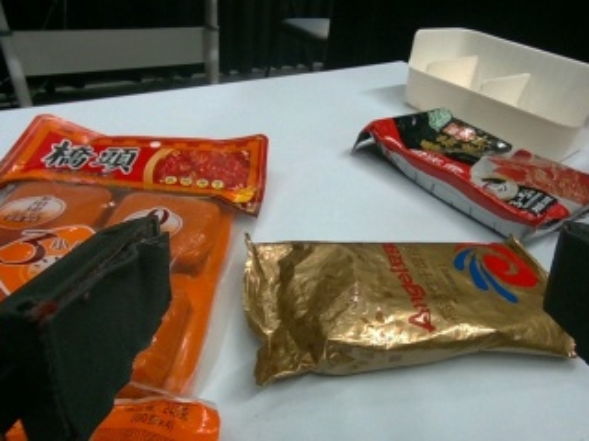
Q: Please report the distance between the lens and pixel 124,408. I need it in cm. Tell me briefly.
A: Maybe 15.0 cm.
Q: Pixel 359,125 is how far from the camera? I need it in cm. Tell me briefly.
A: That's 45.5 cm.
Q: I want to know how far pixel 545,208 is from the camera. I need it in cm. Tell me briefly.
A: Roughly 27.7 cm.
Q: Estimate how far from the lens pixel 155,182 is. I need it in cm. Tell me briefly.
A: Looks like 29.7 cm.
